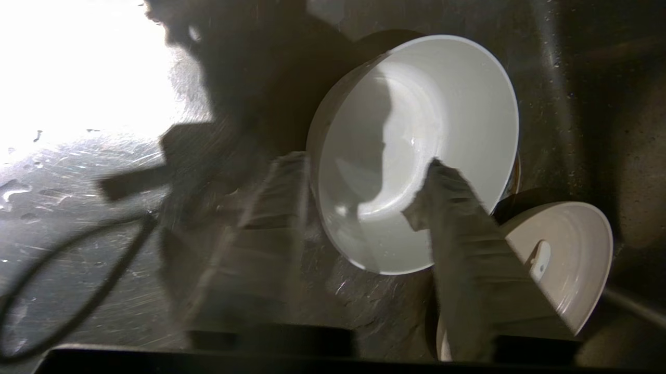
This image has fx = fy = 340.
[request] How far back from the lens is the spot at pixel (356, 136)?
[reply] approximately 20.5 centimeters
